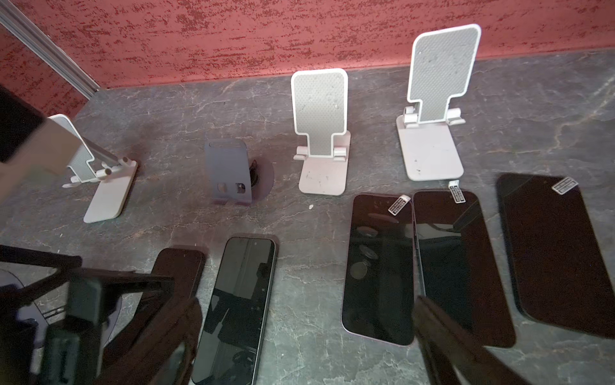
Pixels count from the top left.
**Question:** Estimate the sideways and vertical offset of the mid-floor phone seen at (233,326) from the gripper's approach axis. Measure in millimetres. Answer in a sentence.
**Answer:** To line the gripper up with the mid-floor phone seen at (233,326) in its own frame, it should move 79 millimetres left and 146 millimetres down.

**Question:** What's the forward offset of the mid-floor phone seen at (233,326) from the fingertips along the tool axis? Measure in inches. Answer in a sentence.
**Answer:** To be level with the mid-floor phone seen at (233,326), the gripper must still advance 3.4 inches.

